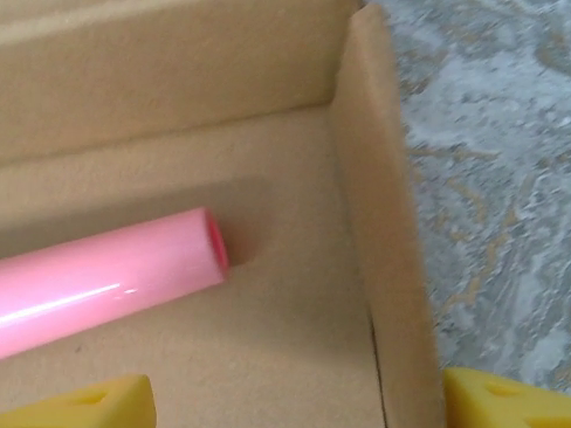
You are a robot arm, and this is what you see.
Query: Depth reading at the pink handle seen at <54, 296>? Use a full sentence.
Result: The distance from the camera to the pink handle seen at <54, 296> is 11.8 centimetres.
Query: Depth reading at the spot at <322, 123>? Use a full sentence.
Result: The distance from the camera to the spot at <322, 123> is 14.2 centimetres.
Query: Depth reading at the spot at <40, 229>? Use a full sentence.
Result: The distance from the camera to the spot at <40, 229> is 15.4 centimetres.
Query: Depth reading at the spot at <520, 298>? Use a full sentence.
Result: The distance from the camera to the spot at <520, 298> is 12.5 centimetres.
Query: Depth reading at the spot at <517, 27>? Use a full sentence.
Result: The distance from the camera to the spot at <517, 27> is 13.5 centimetres.
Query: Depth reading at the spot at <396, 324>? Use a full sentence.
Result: The distance from the camera to the spot at <396, 324> is 10.0 centimetres.
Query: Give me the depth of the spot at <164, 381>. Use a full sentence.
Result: The spot at <164, 381> has a depth from the camera of 14.0 centimetres.
